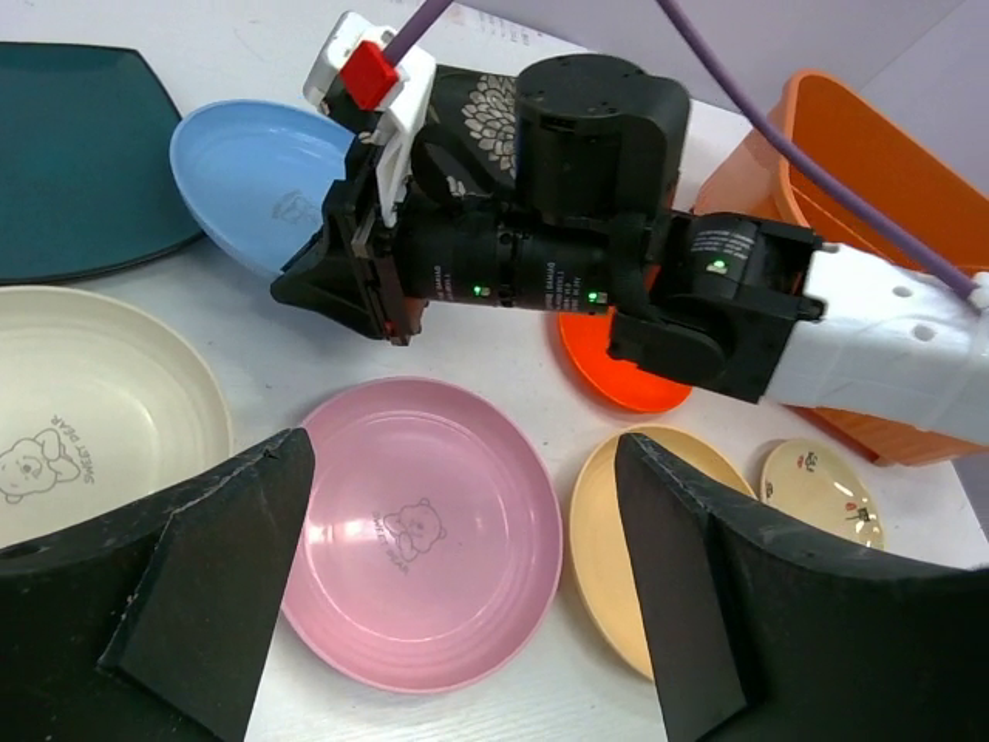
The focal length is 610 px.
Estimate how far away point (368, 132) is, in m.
0.257
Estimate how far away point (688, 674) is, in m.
0.095
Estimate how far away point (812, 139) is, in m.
0.635
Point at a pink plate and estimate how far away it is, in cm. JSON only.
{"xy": [416, 541], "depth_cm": 40.4}
